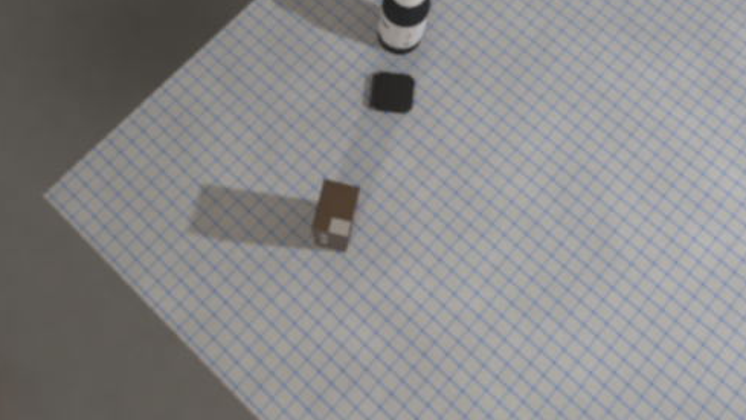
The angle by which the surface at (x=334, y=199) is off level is 0 deg.
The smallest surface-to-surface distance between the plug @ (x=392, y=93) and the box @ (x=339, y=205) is 9.5 cm.
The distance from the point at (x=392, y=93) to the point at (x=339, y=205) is 15.5 cm.
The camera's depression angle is 78 deg.
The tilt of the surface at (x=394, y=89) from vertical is 90 deg.
